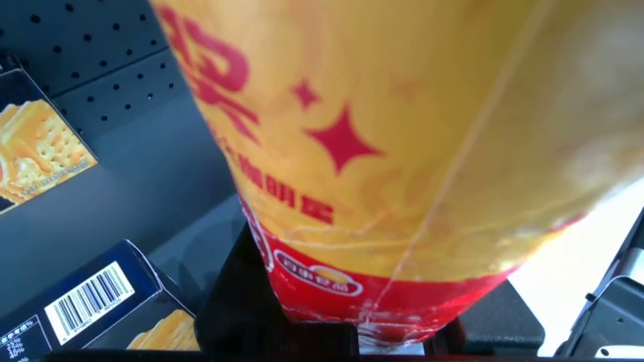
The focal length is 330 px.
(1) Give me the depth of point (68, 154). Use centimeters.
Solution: 33.1 cm
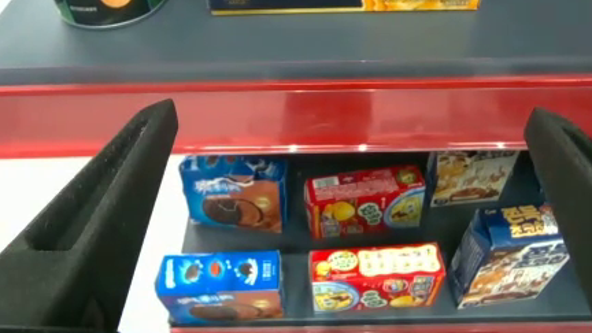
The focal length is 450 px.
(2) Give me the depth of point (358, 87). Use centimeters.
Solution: 24.2 cm
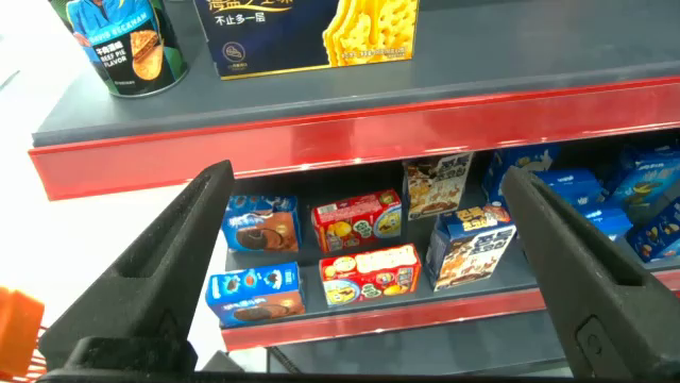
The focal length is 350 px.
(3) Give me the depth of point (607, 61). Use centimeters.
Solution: 31.4 cm
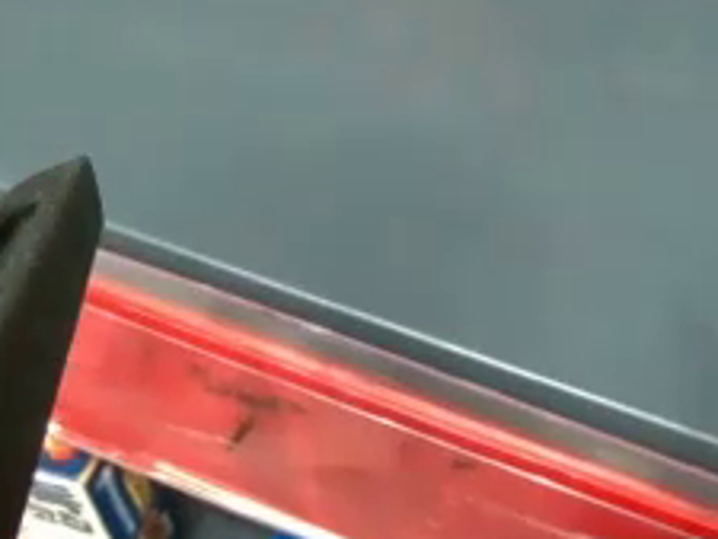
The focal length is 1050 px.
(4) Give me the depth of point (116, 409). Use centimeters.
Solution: 20.0 cm
